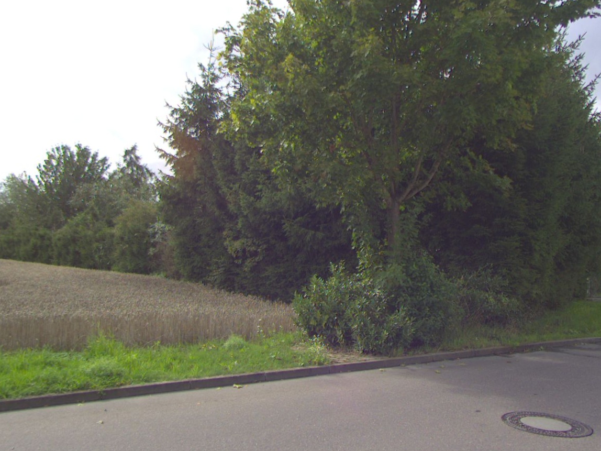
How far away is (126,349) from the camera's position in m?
6.81

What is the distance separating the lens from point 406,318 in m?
8.31

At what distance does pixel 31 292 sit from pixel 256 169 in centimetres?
789

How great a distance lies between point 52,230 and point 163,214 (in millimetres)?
17079

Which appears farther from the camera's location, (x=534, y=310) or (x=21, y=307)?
(x=534, y=310)

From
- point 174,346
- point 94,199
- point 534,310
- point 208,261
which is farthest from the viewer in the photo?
point 94,199

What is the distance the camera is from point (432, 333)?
28.9ft

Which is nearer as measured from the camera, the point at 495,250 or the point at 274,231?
the point at 495,250

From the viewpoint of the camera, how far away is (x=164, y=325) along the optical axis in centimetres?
791

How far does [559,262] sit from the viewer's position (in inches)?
595

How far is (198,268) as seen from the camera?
19.9 m

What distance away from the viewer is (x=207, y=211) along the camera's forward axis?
20271mm

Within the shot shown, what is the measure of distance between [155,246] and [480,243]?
15.5m

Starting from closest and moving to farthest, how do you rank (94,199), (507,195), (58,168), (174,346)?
(174,346), (507,195), (94,199), (58,168)

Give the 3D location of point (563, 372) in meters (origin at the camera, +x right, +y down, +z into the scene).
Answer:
(3.66, 1.97, 7.26)

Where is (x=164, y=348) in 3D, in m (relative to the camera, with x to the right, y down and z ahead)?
(-1.90, 1.65, 7.00)

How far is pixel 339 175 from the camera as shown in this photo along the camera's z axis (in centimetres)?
992

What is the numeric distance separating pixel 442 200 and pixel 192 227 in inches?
468

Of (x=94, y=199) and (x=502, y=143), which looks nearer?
(x=502, y=143)

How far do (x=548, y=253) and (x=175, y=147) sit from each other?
46.0 feet

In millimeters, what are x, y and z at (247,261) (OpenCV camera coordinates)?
(-1775, 1133, 16885)

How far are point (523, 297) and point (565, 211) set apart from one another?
137 inches

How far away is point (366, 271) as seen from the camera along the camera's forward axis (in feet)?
31.7
